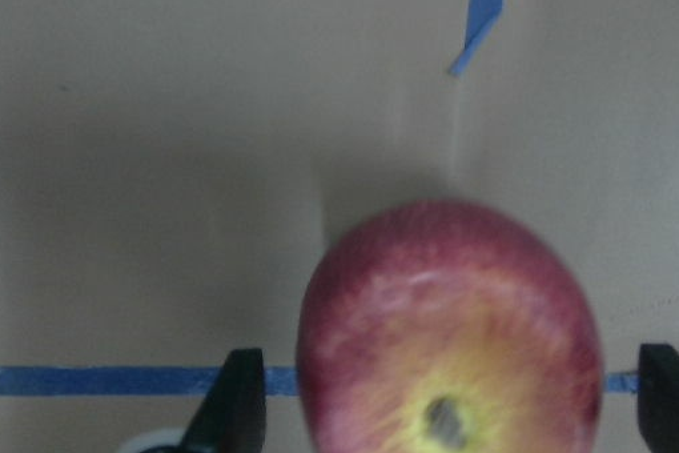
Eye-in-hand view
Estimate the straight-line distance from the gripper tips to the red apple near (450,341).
3.8 centimeters

